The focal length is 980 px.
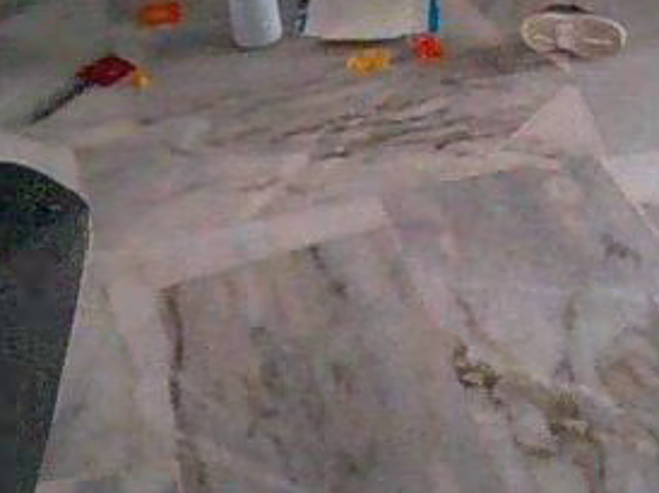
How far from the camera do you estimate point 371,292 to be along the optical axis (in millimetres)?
1172

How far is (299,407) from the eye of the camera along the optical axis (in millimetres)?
1052

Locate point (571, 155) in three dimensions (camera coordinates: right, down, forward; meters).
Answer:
(0.332, -0.126, 1.344)

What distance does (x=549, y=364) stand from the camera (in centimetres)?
107.5

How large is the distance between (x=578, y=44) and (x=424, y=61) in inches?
9.69

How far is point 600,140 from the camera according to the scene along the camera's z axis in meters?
1.364

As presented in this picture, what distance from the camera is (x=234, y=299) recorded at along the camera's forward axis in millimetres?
1176

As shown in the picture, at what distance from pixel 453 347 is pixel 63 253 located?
1.025 meters

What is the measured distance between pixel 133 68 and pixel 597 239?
0.796m

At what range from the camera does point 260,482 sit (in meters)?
0.991

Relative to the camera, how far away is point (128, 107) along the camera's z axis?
58.94 inches

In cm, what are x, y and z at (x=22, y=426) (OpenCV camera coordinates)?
(-2.6, 1.5, 8.6)

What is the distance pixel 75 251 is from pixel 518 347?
3.369 feet

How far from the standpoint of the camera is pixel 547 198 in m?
1.276

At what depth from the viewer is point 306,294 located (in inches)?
46.27

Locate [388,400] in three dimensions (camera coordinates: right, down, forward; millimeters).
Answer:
(63, 161, 1053)

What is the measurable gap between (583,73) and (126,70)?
2.374 ft

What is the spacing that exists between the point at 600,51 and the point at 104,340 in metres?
0.894
